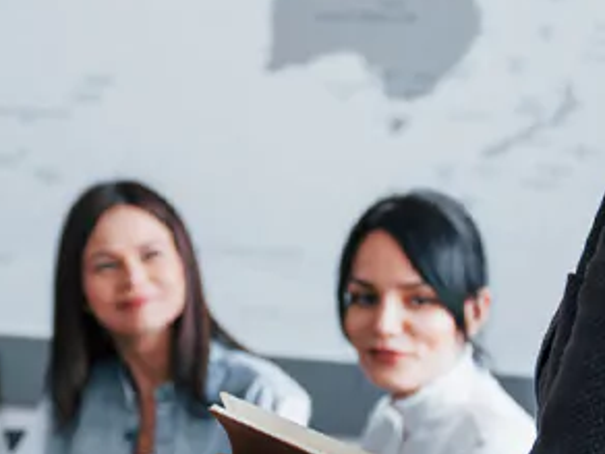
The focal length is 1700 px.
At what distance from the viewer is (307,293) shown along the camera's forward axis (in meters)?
3.80

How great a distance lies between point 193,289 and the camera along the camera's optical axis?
2870 millimetres

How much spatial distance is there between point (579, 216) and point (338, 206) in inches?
20.5

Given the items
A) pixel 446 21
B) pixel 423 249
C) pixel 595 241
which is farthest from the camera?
pixel 446 21

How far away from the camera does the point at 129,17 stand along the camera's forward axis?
12.7 ft

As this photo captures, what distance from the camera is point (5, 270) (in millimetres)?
4015

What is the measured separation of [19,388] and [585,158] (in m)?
1.42

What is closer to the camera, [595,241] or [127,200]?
[595,241]

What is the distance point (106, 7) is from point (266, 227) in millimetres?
625

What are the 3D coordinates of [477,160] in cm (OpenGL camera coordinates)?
(37, 14, -365)

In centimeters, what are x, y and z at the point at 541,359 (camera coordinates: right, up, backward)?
(16, -9, -115)

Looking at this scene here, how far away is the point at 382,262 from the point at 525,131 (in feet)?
3.48

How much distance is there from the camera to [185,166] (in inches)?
151

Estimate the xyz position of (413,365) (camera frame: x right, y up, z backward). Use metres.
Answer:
(0.17, -0.21, -2.64)

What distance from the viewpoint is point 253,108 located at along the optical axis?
3.78 m

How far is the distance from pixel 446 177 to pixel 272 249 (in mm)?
430

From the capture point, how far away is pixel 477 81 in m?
3.62

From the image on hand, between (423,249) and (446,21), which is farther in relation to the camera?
(446,21)

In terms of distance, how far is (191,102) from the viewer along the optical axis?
3.82 m

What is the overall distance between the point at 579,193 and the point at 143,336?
1145 mm

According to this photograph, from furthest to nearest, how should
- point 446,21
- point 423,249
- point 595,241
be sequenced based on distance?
point 446,21 → point 423,249 → point 595,241

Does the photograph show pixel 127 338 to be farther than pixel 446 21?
No

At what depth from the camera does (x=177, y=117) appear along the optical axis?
3.84 m
